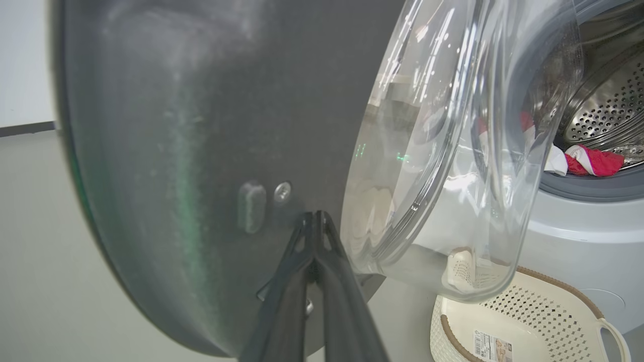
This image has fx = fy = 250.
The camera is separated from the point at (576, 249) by 412 mm.
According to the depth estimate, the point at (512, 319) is 490 mm from the camera.
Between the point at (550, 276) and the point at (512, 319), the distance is 116 mm.
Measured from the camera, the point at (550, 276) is 459 mm away.
